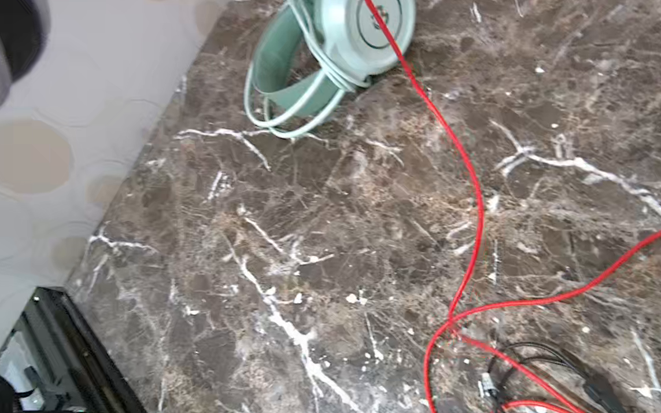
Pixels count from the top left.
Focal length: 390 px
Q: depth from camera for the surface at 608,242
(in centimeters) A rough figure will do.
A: 24
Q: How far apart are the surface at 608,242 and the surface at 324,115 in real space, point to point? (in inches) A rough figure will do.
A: 12
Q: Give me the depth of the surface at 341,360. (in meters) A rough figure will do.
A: 0.33
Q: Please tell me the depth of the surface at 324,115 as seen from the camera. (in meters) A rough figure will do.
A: 0.43
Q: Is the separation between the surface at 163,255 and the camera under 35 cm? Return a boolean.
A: false
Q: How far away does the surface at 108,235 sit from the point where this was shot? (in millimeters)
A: 659
